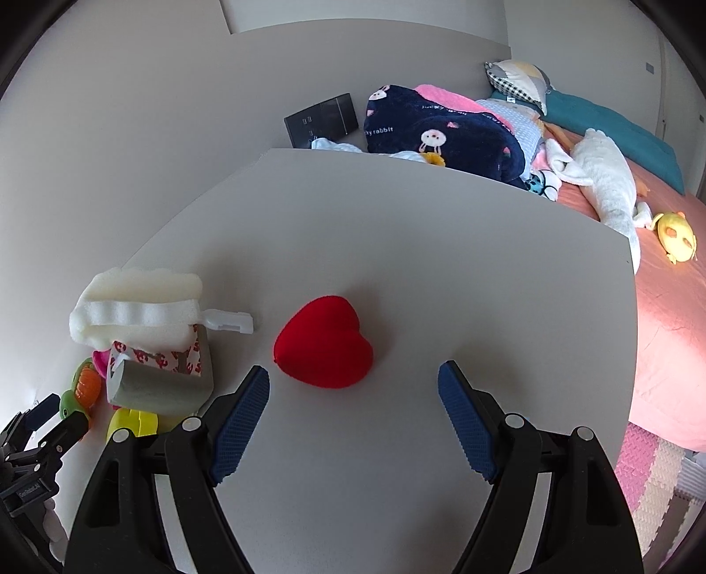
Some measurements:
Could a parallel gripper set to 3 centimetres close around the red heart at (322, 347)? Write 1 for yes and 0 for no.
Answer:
0
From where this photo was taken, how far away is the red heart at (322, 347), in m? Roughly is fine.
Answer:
Roughly 0.12 metres.
